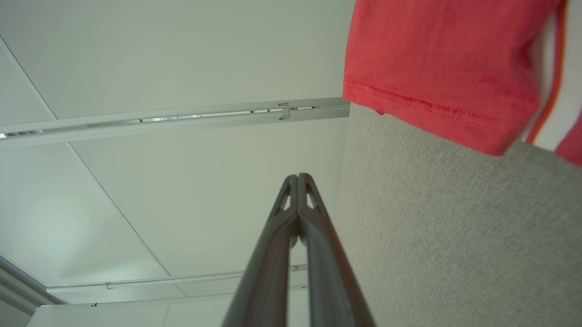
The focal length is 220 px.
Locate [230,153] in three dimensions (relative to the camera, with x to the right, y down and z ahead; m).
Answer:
(-0.200, -0.027, 0.756)

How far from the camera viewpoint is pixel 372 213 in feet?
1.081

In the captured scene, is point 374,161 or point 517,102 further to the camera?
point 374,161

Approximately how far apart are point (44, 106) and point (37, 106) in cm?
1.8

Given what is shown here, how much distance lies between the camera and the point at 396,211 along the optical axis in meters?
0.263

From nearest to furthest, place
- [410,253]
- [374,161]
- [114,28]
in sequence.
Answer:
[410,253], [374,161], [114,28]

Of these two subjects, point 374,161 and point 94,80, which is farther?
point 94,80

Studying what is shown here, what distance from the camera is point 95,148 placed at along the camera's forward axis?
2.267 ft

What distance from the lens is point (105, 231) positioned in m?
0.870

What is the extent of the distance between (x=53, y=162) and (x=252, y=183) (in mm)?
647

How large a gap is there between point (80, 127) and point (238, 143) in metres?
0.476

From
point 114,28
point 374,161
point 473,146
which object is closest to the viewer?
point 473,146

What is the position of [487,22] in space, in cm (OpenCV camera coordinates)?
(8.4, -5.9, 9.1)

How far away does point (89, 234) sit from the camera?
0.870 meters

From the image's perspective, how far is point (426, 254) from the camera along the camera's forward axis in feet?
0.694

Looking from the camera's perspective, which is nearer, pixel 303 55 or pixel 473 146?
pixel 473 146

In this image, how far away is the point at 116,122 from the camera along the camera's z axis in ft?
2.189

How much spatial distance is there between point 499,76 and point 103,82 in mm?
839

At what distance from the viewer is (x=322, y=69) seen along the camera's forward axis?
0.675m

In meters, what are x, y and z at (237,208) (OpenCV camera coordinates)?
(-0.206, 0.189, 0.891)

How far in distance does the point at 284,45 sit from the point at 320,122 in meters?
0.259

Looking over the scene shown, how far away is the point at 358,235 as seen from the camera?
1.291 ft

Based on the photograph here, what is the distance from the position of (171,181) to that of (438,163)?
809mm
